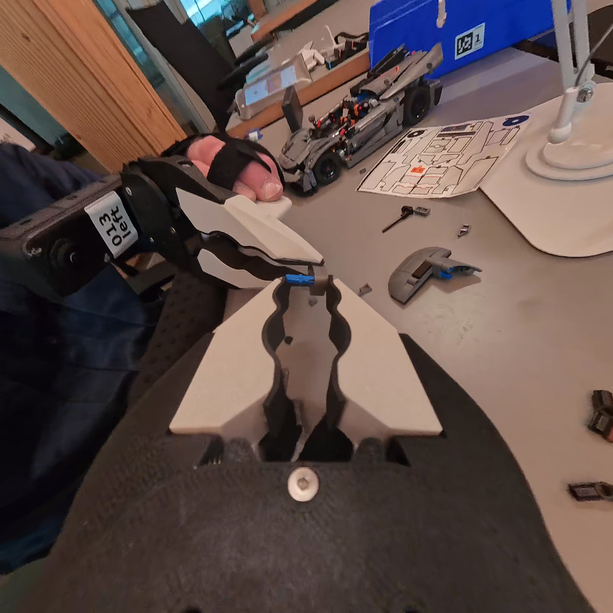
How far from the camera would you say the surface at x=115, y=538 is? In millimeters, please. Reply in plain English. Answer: In camera coordinates, the surface at x=115, y=538 has a depth of 43 millimeters.
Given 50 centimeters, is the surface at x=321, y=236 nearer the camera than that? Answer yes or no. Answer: yes
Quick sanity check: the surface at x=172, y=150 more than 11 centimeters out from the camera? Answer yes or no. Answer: yes
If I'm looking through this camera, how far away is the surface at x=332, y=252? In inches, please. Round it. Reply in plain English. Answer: The surface at x=332, y=252 sits 13 inches from the camera.
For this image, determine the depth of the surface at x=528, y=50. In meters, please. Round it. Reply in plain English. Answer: The camera sees the surface at x=528, y=50 at a depth of 0.40 meters.
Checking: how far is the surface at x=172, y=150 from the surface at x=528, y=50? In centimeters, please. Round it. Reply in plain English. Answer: Straight-line distance, the surface at x=172, y=150 to the surface at x=528, y=50: 56 centimeters.
